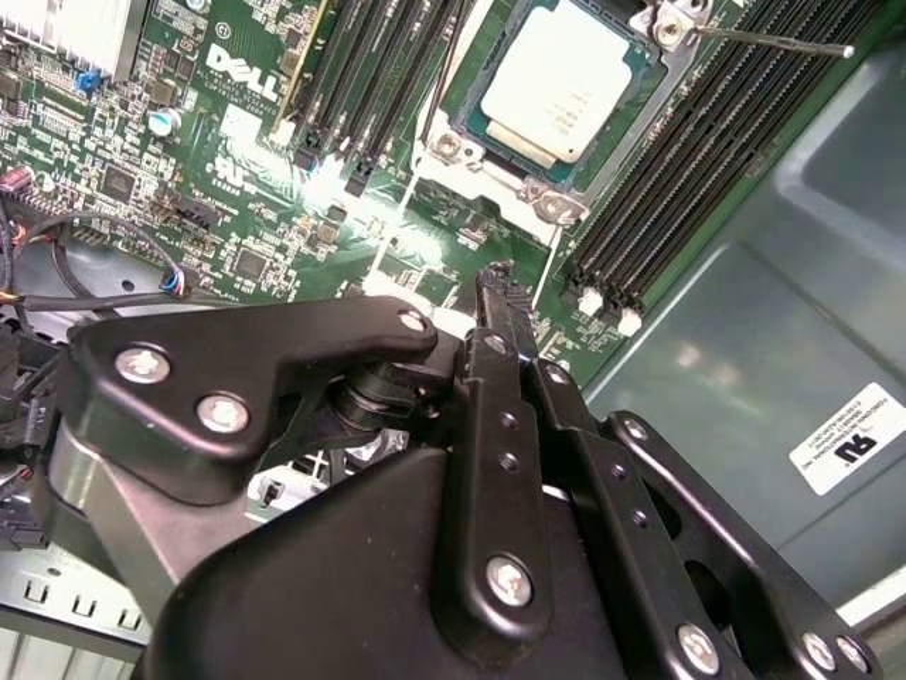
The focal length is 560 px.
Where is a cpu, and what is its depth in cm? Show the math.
Pixel: (561, 82)
Edges: (510, 48), (612, 110)
Span in pixels = √((612 - 510)² + (110 - 48)²) = 119 px
Physical span ≈ 4.2 cm
Depth = focal length · physical span / span in pixels = 560 · 4.2 / 119 = 19.8 cm
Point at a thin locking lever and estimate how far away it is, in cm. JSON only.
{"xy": [772, 40], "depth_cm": 15.1}
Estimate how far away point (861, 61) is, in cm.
19.8
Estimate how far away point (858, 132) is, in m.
0.193
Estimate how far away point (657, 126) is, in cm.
20.8
